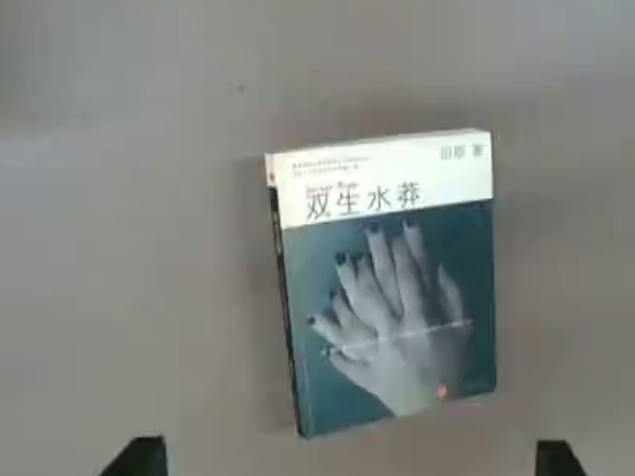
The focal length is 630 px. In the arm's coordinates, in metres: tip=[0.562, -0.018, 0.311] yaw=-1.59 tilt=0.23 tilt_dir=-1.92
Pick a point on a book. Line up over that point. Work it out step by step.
Book: pixel (382, 220)
Going straight down, the gripper lands at: (294, 242)
Offset right in the picture ~ 0.064 m
Offset up in the picture ~ 0.010 m
Picture right, in the arm's axes = (cos(yaw), sin(yaw)) = (cos(-1.59), sin(-1.59)) = (-0.019, -1.000)
Picture up, in the arm's axes = (-sin(yaw), cos(yaw)) = (1.000, -0.019)
Move = offset right * picture right + offset up * picture up = 0.064 * (-0.019, -1.000) + 0.010 * (1.000, -0.019) = (0.009, -0.064) m
Target = tip + move = (0.562, -0.018) + (0.009, -0.064) = (0.571, -0.082) m
Length of the move = sqrt(0.009**2 + (-0.064)**2) = 0.065 m
Lined up before moving (within 0.02 m)? 0.065 >= 0.02, so no
